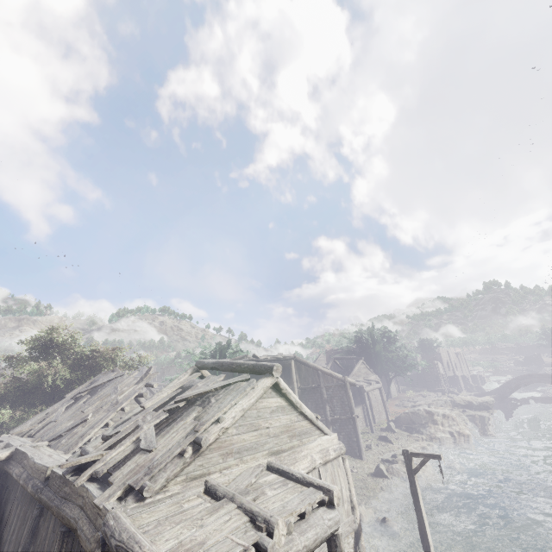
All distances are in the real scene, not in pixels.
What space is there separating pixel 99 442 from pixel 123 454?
9.49 ft

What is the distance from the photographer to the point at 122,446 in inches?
295

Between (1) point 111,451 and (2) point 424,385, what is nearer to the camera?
(1) point 111,451

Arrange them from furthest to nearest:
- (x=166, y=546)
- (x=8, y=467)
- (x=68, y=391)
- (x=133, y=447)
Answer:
1. (x=68, y=391)
2. (x=8, y=467)
3. (x=133, y=447)
4. (x=166, y=546)

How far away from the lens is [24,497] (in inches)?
347

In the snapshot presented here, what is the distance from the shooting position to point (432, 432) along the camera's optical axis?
30.3m

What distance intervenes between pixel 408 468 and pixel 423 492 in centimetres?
1205

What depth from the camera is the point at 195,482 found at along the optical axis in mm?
6715

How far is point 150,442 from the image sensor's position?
716cm

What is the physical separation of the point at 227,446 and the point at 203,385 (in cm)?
268

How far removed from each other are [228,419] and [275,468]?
7.26ft

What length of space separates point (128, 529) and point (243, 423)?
145 inches

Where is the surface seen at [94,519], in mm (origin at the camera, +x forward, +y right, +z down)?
(5668, -3728, 5004)

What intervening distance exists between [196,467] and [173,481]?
24.0 inches

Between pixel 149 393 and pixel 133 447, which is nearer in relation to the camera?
pixel 133 447

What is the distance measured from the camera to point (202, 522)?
5.50 m

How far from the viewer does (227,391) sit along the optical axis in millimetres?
8953

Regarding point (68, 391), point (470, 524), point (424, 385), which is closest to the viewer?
point (470, 524)

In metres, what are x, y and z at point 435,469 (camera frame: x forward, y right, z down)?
(22.53, 12.99, 15.81)

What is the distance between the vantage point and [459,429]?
3058 cm

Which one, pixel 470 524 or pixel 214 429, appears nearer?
pixel 214 429

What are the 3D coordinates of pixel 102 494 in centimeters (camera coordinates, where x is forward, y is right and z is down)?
(592, -373, 469)

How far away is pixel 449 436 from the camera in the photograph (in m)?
30.0
